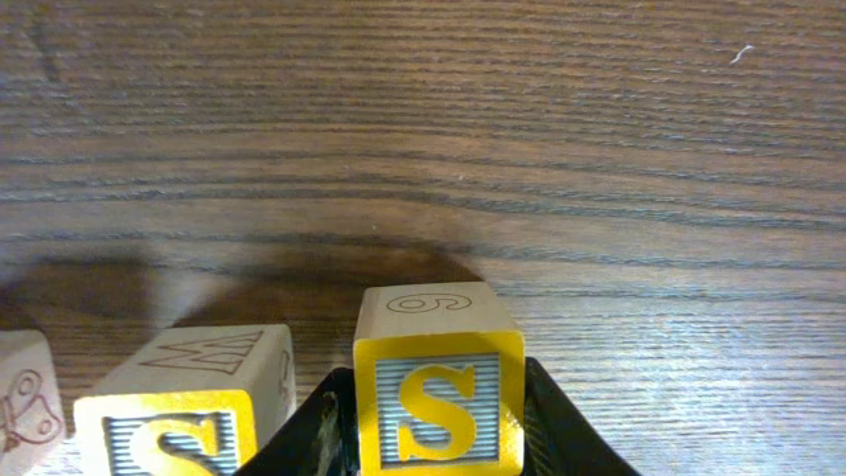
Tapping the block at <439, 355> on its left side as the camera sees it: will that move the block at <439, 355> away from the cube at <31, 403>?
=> yes
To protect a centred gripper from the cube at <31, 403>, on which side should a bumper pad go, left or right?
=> left
